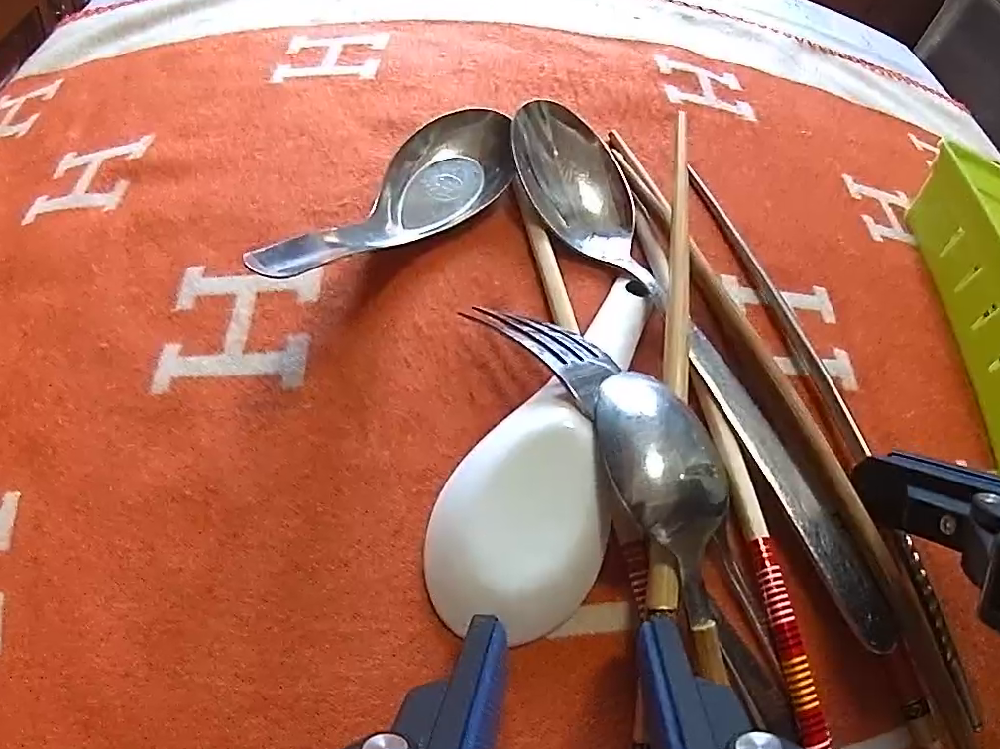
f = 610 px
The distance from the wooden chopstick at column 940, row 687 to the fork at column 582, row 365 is 13.4 cm.
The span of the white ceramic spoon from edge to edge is 4.7 cm.
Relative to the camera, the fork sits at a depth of 14.6 cm.
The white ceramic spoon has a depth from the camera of 13.1 cm.
